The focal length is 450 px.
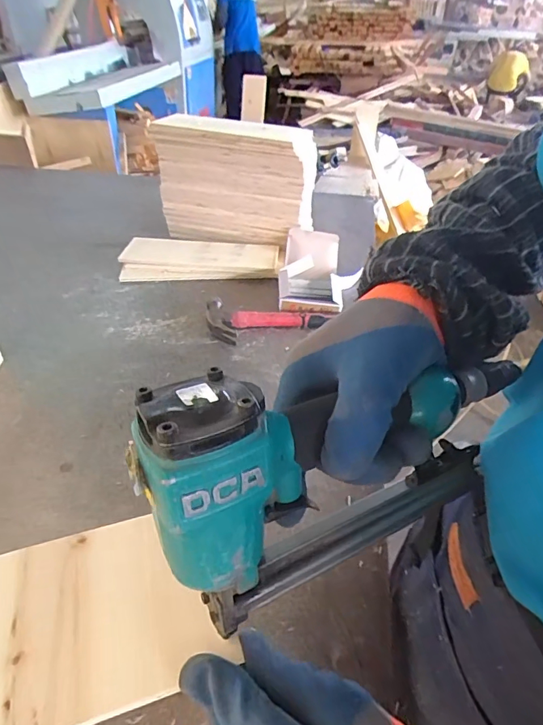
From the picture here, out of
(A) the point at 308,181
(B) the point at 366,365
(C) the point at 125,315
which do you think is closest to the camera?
(B) the point at 366,365

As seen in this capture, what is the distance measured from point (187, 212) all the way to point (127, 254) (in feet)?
0.629

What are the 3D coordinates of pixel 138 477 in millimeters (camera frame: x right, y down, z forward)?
(-62, 53, 209)

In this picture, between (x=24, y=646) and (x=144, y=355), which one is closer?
(x=24, y=646)

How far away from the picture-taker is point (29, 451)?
0.620 meters

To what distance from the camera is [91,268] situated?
1.018m

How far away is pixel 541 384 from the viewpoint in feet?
1.064

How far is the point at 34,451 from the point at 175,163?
2.394 ft

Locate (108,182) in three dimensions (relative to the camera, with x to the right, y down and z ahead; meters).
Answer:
(-0.476, -0.523, 1.317)

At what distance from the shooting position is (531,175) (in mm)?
337

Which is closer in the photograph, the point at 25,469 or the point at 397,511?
the point at 397,511

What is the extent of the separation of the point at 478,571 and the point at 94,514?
0.423 m

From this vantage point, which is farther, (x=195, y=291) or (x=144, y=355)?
(x=195, y=291)

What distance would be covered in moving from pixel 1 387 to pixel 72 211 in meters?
0.666

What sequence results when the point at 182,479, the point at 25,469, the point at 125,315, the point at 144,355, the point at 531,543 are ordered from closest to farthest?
the point at 182,479 → the point at 531,543 → the point at 25,469 → the point at 144,355 → the point at 125,315

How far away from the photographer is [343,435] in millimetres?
226

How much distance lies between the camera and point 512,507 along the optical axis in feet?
0.916

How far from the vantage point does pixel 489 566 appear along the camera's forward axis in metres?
0.322

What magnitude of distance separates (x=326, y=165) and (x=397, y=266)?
4.231 ft

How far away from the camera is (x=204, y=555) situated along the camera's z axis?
0.211 m

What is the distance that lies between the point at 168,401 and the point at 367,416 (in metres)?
0.098

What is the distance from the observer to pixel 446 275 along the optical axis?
26.6 cm

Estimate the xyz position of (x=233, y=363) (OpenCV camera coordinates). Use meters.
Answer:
(-0.066, 0.001, 0.781)
